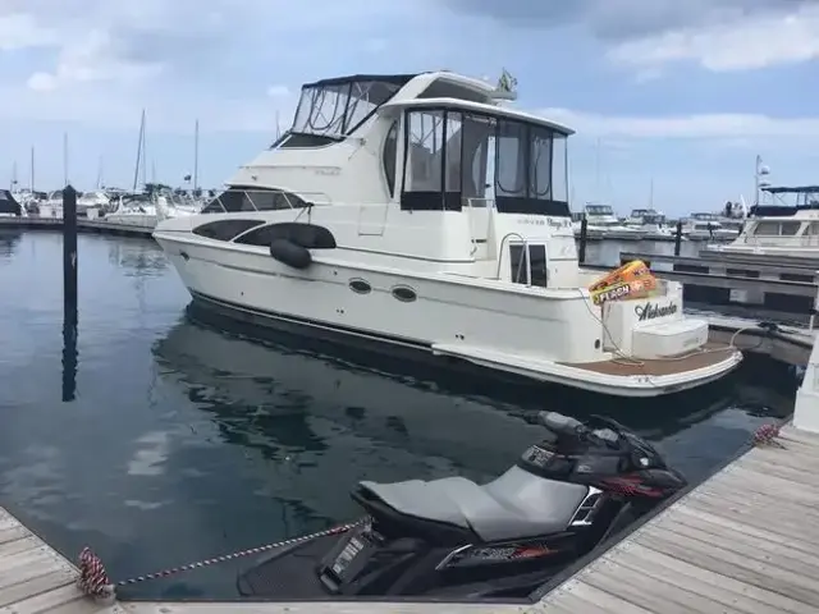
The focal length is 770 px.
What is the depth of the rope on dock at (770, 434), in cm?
619.9
